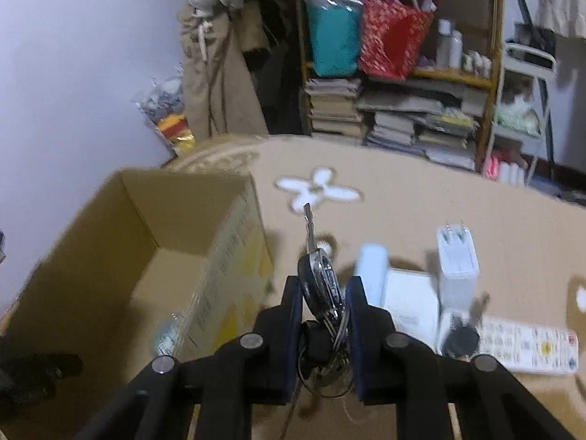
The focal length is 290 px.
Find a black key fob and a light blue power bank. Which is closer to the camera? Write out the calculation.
Black key fob: at (463, 339), depth ≈ 18.3 cm
Light blue power bank: at (371, 270), depth ≈ 24.3 cm
Comparison: 18.3 < 24.3
Closer: black key fob
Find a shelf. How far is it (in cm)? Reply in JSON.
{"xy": [449, 76], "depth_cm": 82.2}
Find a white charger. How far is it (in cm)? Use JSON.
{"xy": [457, 256], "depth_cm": 20.7}
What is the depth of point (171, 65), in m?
1.036
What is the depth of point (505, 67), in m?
0.694
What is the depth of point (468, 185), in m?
0.369
